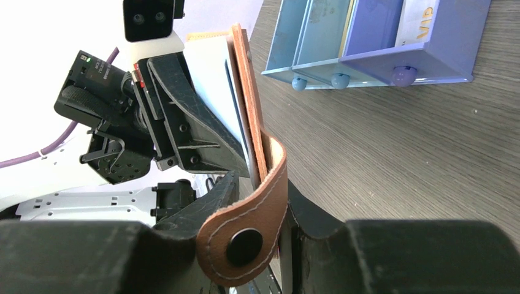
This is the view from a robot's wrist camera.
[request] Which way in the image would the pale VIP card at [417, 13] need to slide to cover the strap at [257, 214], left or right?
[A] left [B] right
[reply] [A]
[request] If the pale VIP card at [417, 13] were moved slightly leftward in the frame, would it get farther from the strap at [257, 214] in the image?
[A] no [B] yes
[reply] [A]
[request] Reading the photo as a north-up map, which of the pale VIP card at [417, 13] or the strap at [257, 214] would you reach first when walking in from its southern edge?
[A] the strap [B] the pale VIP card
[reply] [A]
